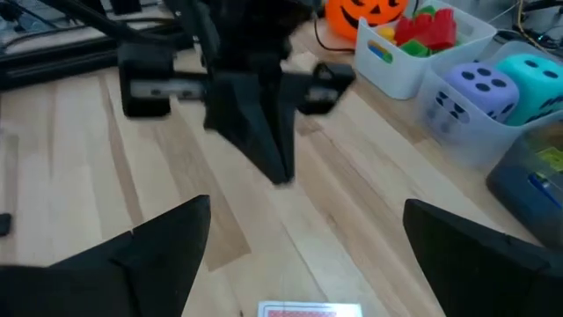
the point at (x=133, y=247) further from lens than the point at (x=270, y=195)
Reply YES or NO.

NO

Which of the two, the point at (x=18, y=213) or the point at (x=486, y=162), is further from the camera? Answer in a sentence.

Of the point at (x=18, y=213) and the point at (x=486, y=162), the more remote from the camera is the point at (x=486, y=162).

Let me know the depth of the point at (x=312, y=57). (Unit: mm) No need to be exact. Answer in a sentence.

In this image, the depth of the point at (x=312, y=57) is roughly 532 millimeters.

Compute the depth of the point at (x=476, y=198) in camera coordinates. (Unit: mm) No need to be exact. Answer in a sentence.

The point at (x=476, y=198) lies at roughly 350 millimeters from the camera.

